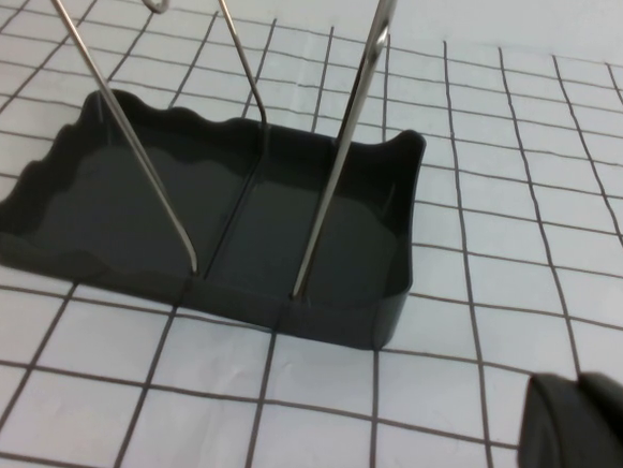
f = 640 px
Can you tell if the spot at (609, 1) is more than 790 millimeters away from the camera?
nope

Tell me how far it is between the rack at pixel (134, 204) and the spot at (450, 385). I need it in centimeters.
around 20.5 centimeters

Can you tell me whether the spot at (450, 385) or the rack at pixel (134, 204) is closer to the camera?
the spot at (450, 385)

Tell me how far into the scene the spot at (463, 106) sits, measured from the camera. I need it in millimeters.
around 521 millimeters

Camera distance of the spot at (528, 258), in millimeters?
around 403 millimeters

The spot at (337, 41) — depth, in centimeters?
around 56.5 centimeters

